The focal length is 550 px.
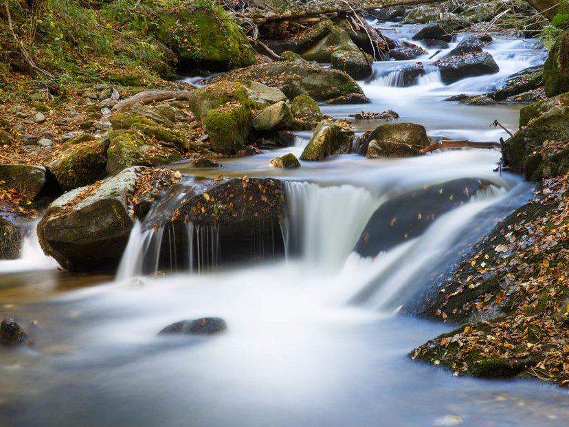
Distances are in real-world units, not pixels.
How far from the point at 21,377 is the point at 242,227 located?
10.6 ft

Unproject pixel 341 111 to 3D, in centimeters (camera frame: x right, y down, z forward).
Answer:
(153, -273, 1458)

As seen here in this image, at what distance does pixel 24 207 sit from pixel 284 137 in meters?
4.93

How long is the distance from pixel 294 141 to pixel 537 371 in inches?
306

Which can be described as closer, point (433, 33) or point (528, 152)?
point (528, 152)

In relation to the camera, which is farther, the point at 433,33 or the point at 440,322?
the point at 433,33

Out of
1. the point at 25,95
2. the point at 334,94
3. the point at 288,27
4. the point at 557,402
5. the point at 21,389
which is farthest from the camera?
the point at 288,27

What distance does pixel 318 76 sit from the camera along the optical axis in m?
15.9

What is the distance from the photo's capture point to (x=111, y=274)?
7321mm

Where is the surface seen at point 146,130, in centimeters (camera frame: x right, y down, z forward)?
(-249, -150, 998)

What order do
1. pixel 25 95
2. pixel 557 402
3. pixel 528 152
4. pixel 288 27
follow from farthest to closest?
pixel 288 27
pixel 25 95
pixel 528 152
pixel 557 402

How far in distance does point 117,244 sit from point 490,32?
55.0 feet

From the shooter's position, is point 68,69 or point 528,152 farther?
point 68,69

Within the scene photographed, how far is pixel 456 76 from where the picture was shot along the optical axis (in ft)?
61.1

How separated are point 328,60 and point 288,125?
10.8 metres

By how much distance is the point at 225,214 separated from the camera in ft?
23.4

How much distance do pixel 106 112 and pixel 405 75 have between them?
10.8 meters

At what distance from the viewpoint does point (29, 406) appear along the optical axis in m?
4.22

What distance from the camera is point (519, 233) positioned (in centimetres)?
549

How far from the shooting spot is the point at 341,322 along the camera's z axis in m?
5.65

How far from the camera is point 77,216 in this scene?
7.16 meters

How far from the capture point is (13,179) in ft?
28.1

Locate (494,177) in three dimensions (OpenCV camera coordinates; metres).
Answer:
(2.84, -0.49, 7.34)
